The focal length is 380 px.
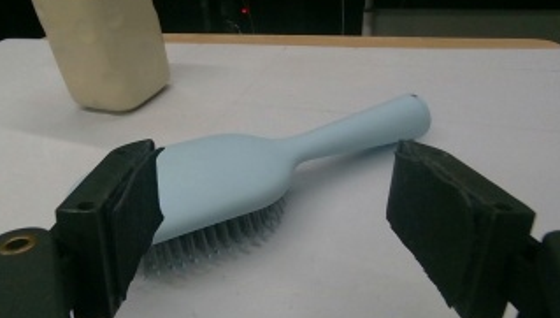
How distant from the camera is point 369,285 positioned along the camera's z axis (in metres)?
0.18

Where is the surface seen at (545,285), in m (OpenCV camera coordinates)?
(0.042, 0.020, 0.065)

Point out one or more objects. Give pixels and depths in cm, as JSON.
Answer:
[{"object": "hairbrush", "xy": [257, 171], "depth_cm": 19.2}, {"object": "cup", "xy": [102, 39], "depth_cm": 29.2}]

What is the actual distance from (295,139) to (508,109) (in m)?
0.17

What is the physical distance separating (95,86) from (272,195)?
222 millimetres

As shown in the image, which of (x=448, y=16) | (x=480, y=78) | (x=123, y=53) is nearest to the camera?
(x=123, y=53)

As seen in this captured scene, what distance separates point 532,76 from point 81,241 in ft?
1.19

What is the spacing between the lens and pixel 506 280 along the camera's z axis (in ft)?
0.24

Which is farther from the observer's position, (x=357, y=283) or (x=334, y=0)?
(x=334, y=0)

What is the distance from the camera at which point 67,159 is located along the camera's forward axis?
28.1 cm

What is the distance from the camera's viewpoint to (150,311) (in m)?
0.17

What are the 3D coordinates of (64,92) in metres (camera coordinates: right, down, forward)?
(-0.233, -0.072, 0.389)

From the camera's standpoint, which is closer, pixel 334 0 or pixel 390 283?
pixel 390 283

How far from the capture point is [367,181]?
23.5 centimetres

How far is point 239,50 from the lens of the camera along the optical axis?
0.45 metres

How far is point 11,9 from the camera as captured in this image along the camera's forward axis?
1.08m

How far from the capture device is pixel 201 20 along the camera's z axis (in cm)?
162.5

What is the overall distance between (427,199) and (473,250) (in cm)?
1.6
